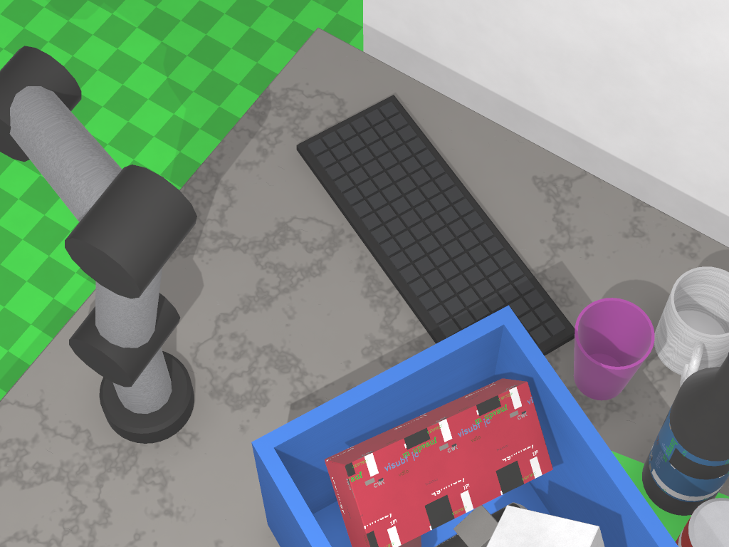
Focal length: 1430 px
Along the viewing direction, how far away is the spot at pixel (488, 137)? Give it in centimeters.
Around 163 centimetres.
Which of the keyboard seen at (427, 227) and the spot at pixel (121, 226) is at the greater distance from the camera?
Probably the keyboard seen at (427, 227).
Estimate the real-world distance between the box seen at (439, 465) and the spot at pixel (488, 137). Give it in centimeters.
About 54 centimetres.
